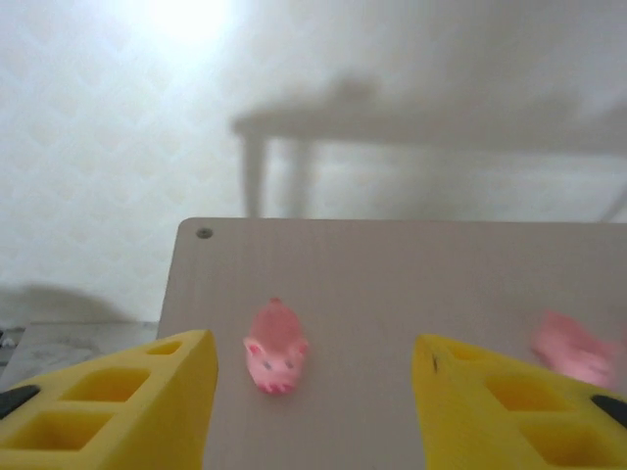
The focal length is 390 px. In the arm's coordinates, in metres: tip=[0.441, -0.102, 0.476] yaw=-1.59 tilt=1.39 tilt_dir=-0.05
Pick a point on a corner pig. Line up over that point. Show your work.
Corner pig: pixel (274, 348)
Where the gripper would land: below the picture
Gap right in the picture ≈ -0.010 m
Gap up in the picture ≈ 0.061 m
Picture right, in the arm's axes = (cos(yaw), sin(yaw)) = (cos(-1.59), sin(-1.59)) = (-0.019, -1.000)
Picture up, in the arm's axes = (-sin(yaw), cos(yaw)) = (1.000, -0.019)
Move = gap right · picture right + gap up · picture up = -0.010 · (-0.019, -1.000) + 0.061 · (1.000, -0.019) = (0.061, 0.009) m
Target = tip + move = (0.441, -0.102) + (0.061, 0.009) = (0.502, -0.093) m
Length of the move = √(0.061² + 0.009²) = 0.062 m
Lined up already (within 0.02 m)? 0.062 ≥ 0.02, so no
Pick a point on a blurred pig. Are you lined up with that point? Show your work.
Blurred pig: pixel (573, 348)
Where the gripper would land: below the picture
Gap right in the picture ≈ 0.166 m
Gap up in the picture ≈ 0.077 m
Picture right, in the arm's axes = (cos(yaw), sin(yaw)) = (cos(-1.59), sin(-1.59)) = (-0.019, -1.000)
Picture up, in the arm's axes = (-sin(yaw), cos(yaw)) = (1.000, -0.019)
Move = gap right · picture right + gap up · picture up = 0.166 · (-0.019, -1.000) + 0.077 · (1.000, -0.019) = (0.074, -0.167) m
Target = tip + move = (0.441, -0.102) + (0.074, -0.167) = (0.515, -0.269) m
Length of the move = √(0.074² + (-0.167)²) = 0.183 m
Lined up (within 0.02 m)? 0.183 ≥ 0.02, so no
